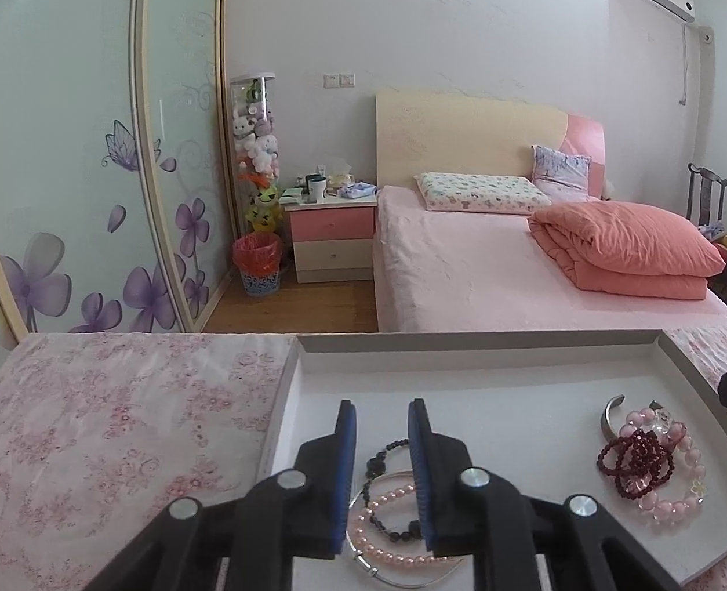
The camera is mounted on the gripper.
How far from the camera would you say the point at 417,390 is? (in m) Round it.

Around 0.24 metres

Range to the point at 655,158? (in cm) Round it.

Around 186 centimetres

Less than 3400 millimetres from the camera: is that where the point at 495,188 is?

Yep

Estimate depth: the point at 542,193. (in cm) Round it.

Around 167 centimetres

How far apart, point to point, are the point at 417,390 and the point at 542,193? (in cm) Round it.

Around 179 centimetres

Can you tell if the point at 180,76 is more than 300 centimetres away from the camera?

Nope

